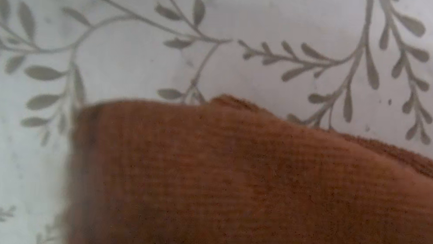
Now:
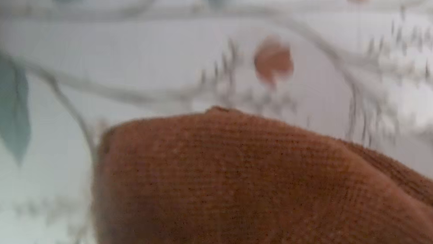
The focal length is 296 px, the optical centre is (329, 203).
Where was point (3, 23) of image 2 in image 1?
out of view
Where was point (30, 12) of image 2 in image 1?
out of view
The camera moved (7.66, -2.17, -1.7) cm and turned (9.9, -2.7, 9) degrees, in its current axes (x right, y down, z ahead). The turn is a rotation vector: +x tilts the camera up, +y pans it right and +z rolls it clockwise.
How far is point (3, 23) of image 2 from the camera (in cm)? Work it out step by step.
Match in image 1: out of view, so can't triangulate
Depth ≈ 9.9 cm
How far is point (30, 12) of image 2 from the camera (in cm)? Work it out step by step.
Match in image 1: out of view, so can't triangulate
Depth ≈ 9.9 cm
